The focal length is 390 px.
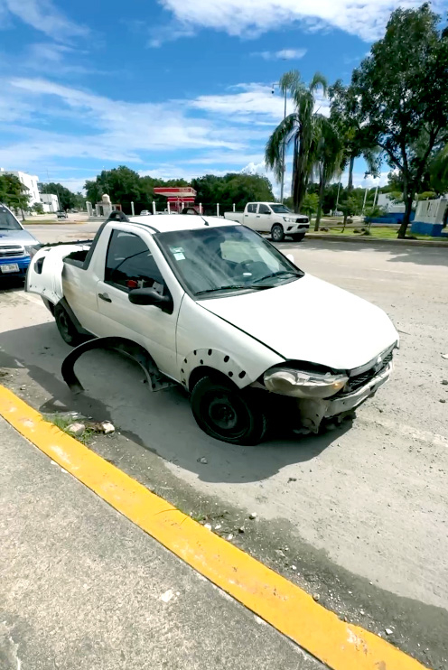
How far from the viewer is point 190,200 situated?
43719 mm

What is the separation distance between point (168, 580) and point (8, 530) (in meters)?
1.00

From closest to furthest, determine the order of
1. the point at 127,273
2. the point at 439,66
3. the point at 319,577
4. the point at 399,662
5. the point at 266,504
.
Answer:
the point at 399,662, the point at 319,577, the point at 266,504, the point at 127,273, the point at 439,66

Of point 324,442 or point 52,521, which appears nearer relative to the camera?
point 52,521

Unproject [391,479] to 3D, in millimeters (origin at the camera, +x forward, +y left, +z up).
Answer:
(2621, -1137, -977)

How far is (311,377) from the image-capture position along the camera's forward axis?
8.00ft

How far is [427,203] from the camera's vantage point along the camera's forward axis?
2255 centimetres

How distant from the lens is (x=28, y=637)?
1.66m

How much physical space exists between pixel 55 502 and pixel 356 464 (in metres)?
2.02

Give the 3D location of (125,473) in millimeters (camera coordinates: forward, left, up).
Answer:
(2654, 679, -952)

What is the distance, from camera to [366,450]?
2.90 metres

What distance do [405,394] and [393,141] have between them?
17.6m

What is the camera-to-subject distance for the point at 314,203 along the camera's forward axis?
152 ft

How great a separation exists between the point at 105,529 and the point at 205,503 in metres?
0.61

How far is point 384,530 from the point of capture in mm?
2230

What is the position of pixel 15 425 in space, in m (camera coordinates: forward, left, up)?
(3.20, 1.72, -0.75)

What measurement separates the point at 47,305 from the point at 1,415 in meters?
2.48

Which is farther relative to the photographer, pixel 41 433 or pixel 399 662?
pixel 41 433

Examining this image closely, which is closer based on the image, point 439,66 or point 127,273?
point 127,273

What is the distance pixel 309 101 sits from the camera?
1967cm

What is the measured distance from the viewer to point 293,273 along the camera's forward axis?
3.88m

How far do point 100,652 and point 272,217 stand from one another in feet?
62.9

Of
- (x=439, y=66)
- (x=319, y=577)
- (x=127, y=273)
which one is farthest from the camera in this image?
(x=439, y=66)
